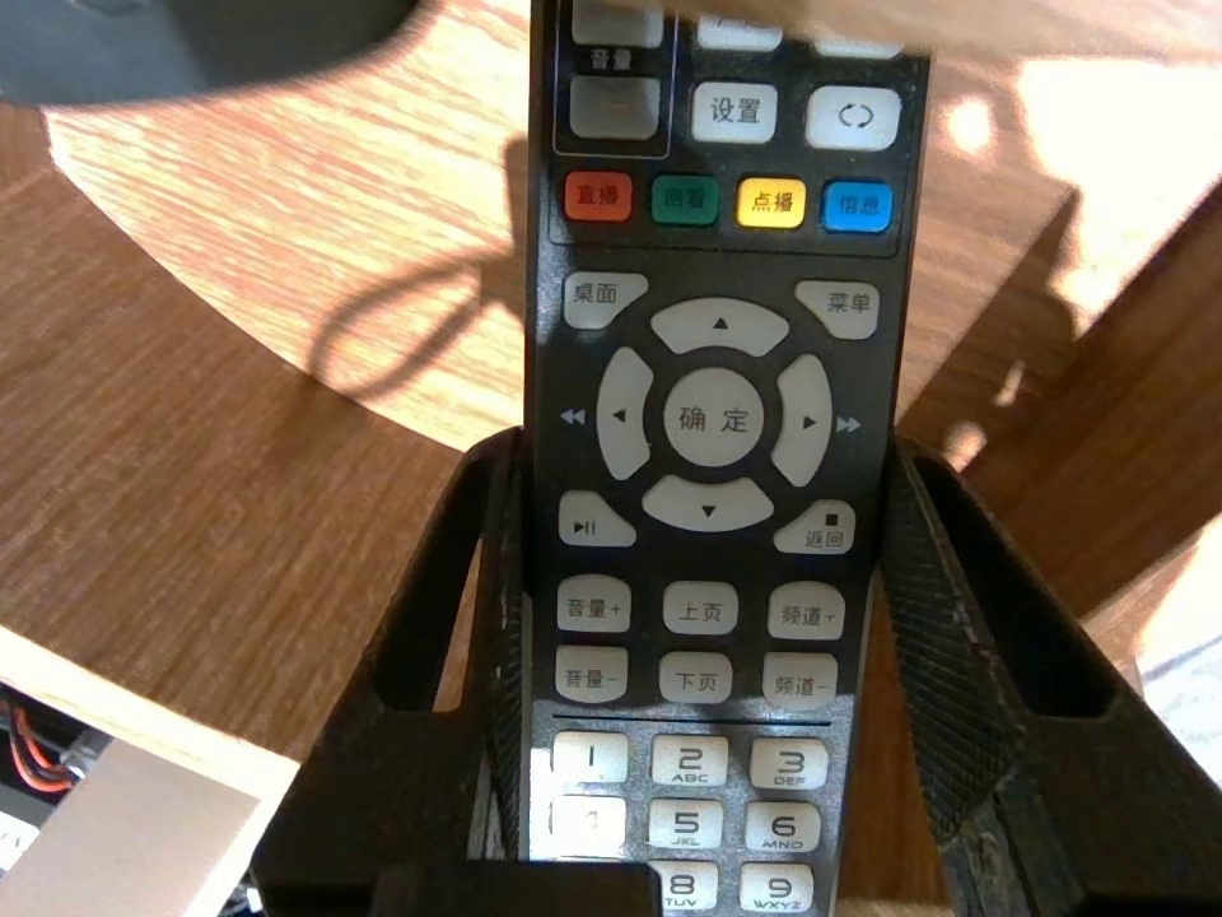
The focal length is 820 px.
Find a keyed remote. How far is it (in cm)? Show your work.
Location: (728, 138)
Edge pixels: (532, 448), (881, 478)
Apparent size = √((881 - 532)² + (478 - 448)²) = 350 px
Real size ≈ 4.4 cm
Depth = focal length × real size / apparent size = 820 × 4.4 / 350 = 10.3 cm
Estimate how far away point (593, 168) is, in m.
0.10
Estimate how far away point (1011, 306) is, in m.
0.17
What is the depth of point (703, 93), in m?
0.09
